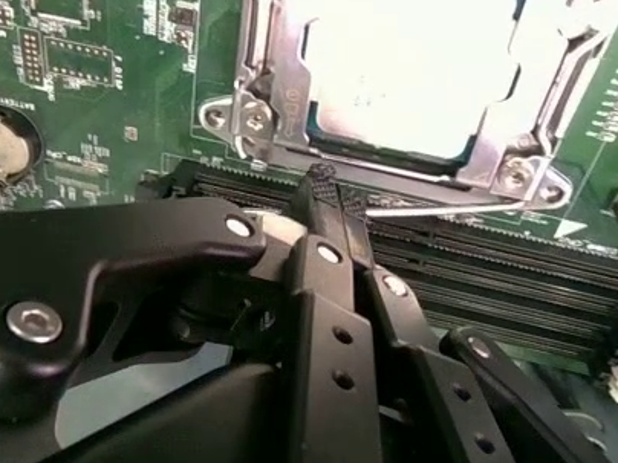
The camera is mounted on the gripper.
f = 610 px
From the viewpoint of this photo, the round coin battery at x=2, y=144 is 180 millimeters away.
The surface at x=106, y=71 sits 167 millimeters from the camera.
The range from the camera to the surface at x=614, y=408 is 195 millimeters.
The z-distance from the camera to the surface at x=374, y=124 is 156 millimeters.
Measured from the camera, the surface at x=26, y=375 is 65 millimeters away.
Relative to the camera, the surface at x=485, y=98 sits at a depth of 149 millimeters.
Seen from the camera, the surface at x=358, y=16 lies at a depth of 142 millimeters.
